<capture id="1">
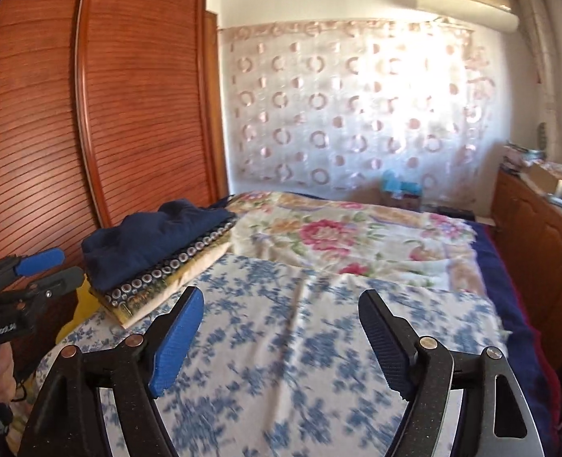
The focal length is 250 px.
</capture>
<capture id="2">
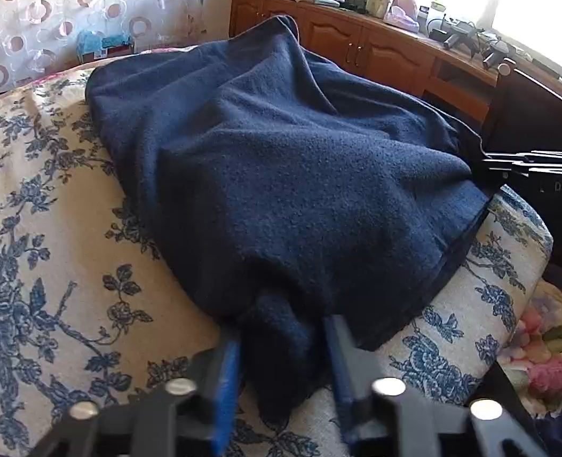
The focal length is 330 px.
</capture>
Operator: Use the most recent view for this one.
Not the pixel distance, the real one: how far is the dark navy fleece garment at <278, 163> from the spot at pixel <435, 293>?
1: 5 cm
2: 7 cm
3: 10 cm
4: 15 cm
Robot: 3
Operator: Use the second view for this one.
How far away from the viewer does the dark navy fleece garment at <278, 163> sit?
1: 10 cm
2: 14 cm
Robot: 2
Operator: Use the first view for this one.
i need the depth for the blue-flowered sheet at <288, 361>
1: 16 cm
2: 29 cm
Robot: 2
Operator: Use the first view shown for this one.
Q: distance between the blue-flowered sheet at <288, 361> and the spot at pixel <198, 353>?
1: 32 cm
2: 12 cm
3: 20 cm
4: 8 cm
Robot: 2
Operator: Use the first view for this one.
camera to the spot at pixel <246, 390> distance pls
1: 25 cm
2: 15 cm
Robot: 1
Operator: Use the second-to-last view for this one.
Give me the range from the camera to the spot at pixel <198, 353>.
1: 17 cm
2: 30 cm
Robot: 2
